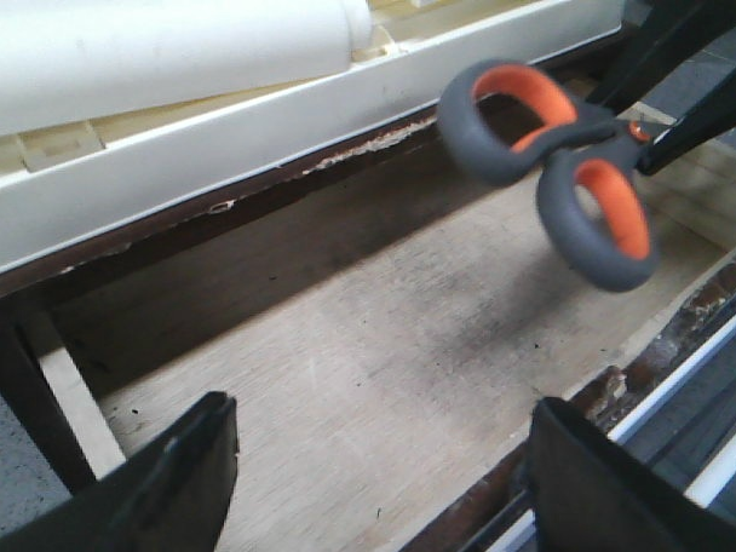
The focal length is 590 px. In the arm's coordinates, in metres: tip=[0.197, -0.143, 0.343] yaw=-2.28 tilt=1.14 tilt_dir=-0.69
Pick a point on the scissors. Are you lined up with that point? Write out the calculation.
Scissors: pixel (587, 148)
Going straight down, the gripper lands at: (382, 535)
Error right in the image ≈ 0.069 m
Error up in the image ≈ 0.113 m
Image right, in the arm's axes = (cos(yaw), sin(yaw)) = (cos(-2.28), sin(-2.28)) = (-0.651, -0.759)
Image up, in the arm's axes = (-sin(yaw), cos(yaw)) = (0.759, -0.651)
Move = error right · image right + error up · image up = 0.069 · (-0.651, -0.759) + 0.113 · (0.759, -0.651) = (0.041, -0.126) m
Goal = tip + move = (0.197, -0.143) + (0.041, -0.126) = (0.238, -0.269) m
Length of the move = √(0.041² + (-0.126)²) = 0.133 m
Lined up (within 0.02 m)? 0.133 ≥ 0.02, so no
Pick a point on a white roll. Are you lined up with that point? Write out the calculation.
White roll: pixel (76, 59)
Going straight down, the gripper lands at: (382, 535)
Error right in the image ≈ -0.083 m
Error up in the image ≈ 0.094 m
Image right, in the arm's axes = (cos(yaw), sin(yaw)) = (cos(-2.28), sin(-2.28)) = (-0.651, -0.759)
Image up, in the arm's axes = (-sin(yaw), cos(yaw)) = (0.759, -0.651)
Move = error right · image right + error up · image up = -0.083 · (-0.651, -0.759) + 0.094 · (0.759, -0.651) = (0.125, 0.002) m
Goal = tip + move = (0.197, -0.143) + (0.125, 0.002) = (0.322, -0.141) m
Length of the move = √(0.125² + 0.002²) = 0.125 m
Lined up (within 0.02 m)? 0.125 ≥ 0.02, so no
